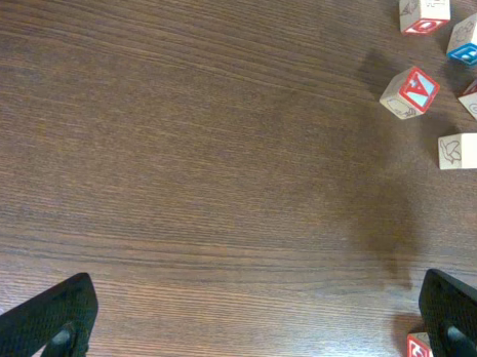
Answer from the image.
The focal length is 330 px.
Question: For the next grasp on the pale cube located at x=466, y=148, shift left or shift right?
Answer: right

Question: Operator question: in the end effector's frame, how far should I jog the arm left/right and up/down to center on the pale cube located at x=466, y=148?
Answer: 17.8 cm right and 3.4 cm down

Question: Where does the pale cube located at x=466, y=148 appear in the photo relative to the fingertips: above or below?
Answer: above

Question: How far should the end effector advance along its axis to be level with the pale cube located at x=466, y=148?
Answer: approximately 19.6 cm

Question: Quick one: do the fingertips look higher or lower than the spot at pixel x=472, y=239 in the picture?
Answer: lower

